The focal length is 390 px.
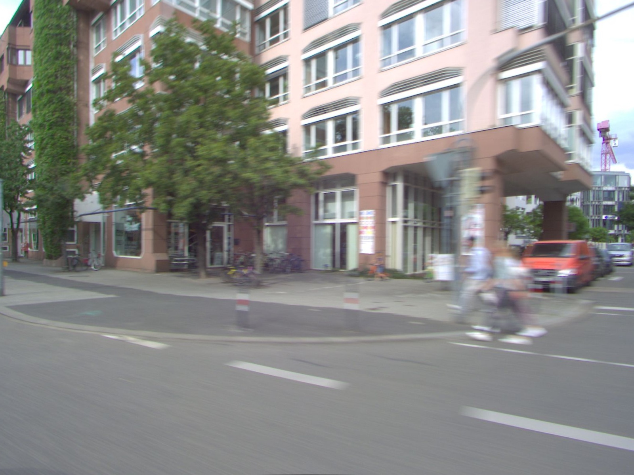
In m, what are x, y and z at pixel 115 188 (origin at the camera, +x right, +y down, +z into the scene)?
(-7.43, -1.75, 14.19)

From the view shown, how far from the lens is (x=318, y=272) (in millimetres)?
20361

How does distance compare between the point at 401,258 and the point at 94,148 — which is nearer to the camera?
the point at 94,148

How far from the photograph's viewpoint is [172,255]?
20.5 m

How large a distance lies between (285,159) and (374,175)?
5807mm

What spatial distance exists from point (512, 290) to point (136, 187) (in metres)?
12.9

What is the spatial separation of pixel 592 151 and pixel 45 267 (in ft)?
112

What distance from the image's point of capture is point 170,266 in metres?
19.7

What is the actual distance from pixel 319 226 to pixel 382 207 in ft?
15.7

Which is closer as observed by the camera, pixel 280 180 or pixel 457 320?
pixel 457 320

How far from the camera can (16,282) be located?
1407 centimetres

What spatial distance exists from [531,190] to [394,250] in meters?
11.2

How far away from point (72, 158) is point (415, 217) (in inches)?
820

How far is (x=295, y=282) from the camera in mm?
16454

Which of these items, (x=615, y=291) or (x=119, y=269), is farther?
(x=119, y=269)

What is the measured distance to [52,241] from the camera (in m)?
24.2

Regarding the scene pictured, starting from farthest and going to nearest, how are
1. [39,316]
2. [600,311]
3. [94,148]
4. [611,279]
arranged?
[611,279] > [94,148] > [600,311] > [39,316]

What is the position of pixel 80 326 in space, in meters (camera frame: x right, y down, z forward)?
(-4.53, 1.64, 7.29)

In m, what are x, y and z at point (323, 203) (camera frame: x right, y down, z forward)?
(0.37, -1.85, 22.12)

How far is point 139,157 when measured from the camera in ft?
49.4

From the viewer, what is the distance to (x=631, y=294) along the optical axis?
13.9 m

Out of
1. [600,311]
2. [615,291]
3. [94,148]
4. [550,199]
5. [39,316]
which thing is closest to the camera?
[39,316]

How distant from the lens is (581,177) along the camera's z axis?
21.8 metres
